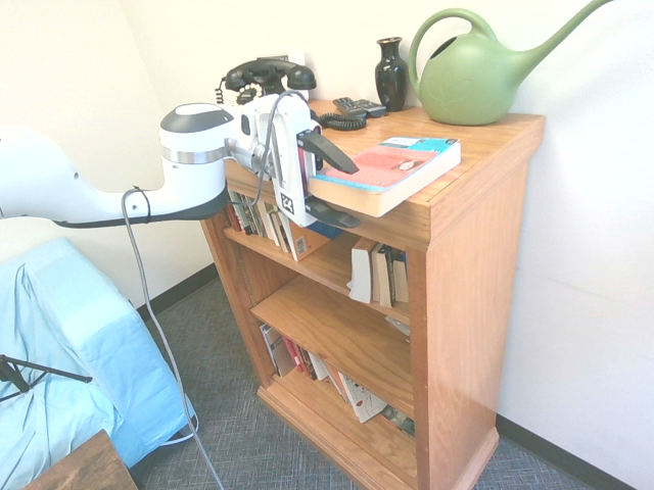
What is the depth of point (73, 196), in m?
0.512
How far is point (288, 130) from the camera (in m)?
0.528
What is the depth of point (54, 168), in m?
0.482
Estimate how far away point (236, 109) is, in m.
0.663
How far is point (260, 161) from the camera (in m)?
0.608
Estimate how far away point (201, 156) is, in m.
0.600
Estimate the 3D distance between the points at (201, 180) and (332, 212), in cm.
21.4
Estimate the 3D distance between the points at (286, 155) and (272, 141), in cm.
3.7
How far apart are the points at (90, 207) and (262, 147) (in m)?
0.249
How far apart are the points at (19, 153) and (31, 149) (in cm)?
1.3
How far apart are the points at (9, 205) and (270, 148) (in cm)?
32.6
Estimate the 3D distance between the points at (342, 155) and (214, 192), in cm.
24.3
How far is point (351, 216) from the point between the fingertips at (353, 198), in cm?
4.2
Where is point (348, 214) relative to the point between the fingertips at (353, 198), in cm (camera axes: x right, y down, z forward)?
-0.3, 1.8, 4.0
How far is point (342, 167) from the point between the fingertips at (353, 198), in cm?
4.9
